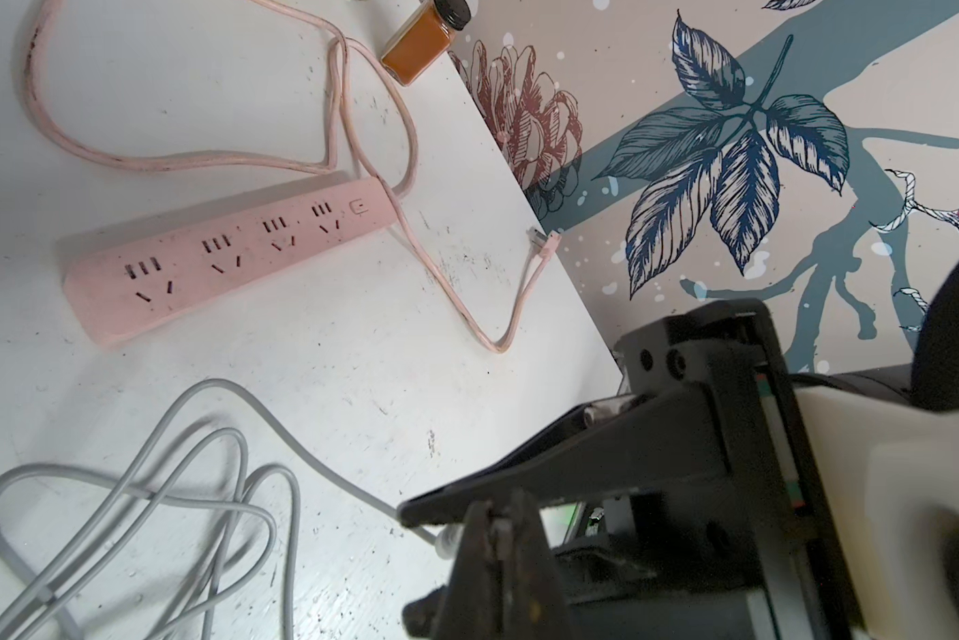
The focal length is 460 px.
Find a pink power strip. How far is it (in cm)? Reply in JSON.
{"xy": [129, 286], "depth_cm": 24.8}
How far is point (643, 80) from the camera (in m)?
0.617
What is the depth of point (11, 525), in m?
0.206
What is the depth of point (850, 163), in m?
0.547
